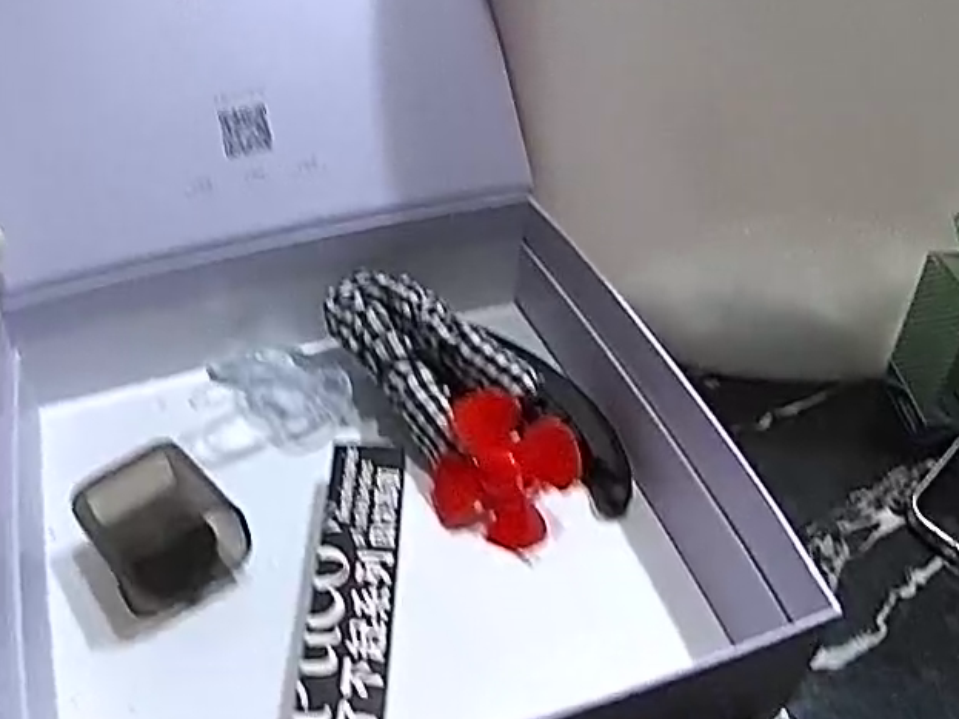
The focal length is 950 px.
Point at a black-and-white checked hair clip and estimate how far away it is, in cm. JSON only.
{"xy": [410, 357], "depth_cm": 34.4}
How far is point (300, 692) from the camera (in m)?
0.263
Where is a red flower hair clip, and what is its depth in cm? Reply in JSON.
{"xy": [502, 481], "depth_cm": 31.3}
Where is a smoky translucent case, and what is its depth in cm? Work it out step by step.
Location: (159, 538)
Opposite edges: (125, 460), (204, 594)
Size in pixels = √((204 - 125)² + (594 - 460)²) = 156 px
True size ≈ 5.1 cm
Depth = focal length × true size / size in pixels = 950 × 5.1 / 156 = 31.1 cm
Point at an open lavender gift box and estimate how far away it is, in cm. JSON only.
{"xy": [756, 535], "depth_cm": 26.5}
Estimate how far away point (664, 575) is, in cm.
30.7
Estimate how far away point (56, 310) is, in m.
0.353
